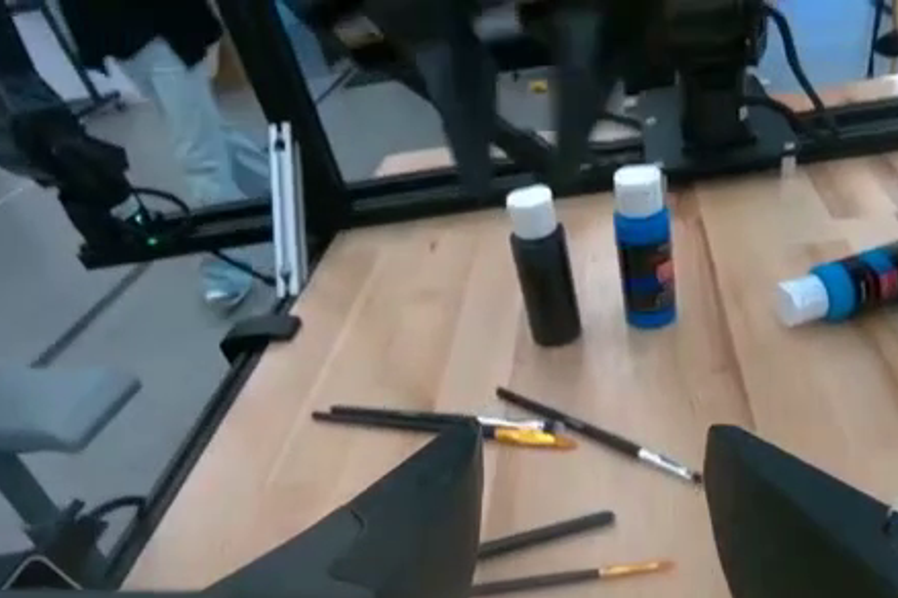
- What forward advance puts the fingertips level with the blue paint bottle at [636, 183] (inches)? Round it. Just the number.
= 11
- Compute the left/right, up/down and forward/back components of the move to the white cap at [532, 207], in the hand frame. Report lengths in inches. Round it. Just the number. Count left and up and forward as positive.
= 1, 0, 11
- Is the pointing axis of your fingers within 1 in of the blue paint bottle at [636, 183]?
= No.
